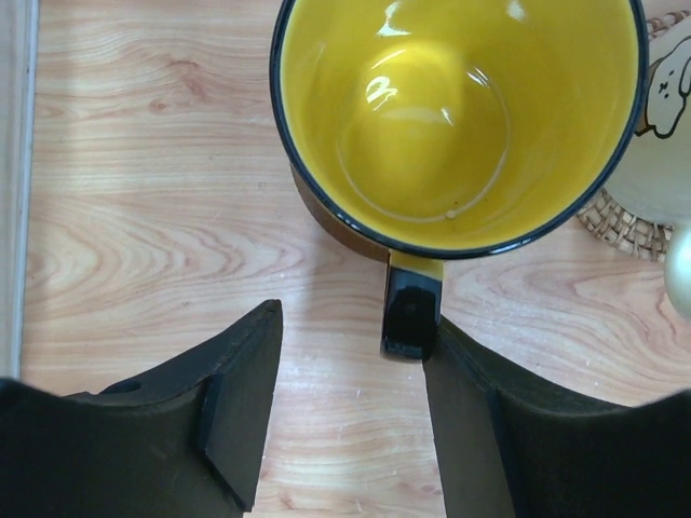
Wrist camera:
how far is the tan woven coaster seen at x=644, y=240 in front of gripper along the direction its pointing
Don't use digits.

Two inches.

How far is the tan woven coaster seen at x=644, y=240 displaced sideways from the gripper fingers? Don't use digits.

Right by five inches.

